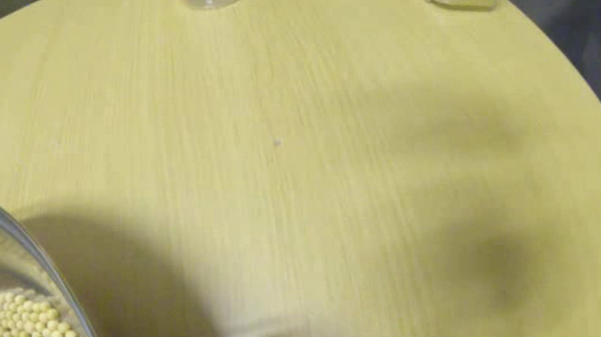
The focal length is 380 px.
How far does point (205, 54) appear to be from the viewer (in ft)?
0.791

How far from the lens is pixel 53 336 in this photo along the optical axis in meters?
0.134

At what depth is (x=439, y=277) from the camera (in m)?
0.155

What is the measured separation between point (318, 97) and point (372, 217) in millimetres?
86

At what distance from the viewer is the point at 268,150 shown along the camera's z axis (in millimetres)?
194

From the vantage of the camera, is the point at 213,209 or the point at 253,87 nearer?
the point at 213,209

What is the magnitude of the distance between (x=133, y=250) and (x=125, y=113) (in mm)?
107

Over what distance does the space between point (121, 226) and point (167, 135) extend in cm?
6.7

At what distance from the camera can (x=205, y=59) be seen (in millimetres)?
237

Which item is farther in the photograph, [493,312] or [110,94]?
[110,94]

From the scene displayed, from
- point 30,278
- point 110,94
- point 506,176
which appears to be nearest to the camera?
point 30,278

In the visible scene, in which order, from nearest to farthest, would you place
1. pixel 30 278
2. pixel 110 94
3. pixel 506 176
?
pixel 30 278 < pixel 506 176 < pixel 110 94

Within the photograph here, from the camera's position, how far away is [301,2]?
26.9cm

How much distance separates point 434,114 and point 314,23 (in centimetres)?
11.6

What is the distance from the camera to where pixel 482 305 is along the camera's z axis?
0.483 ft

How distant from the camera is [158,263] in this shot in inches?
6.34

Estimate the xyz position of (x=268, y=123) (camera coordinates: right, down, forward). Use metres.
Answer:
(-0.017, -0.028, 0.203)

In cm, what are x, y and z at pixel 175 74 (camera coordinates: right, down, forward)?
(-8.0, -7.4, 23.2)

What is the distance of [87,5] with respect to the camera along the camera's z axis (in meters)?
0.313

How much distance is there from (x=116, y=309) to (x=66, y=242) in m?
0.055

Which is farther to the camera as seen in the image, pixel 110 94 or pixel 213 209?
pixel 110 94

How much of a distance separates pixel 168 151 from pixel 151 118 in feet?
0.111

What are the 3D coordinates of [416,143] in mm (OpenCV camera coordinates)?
(63, -17, 193)
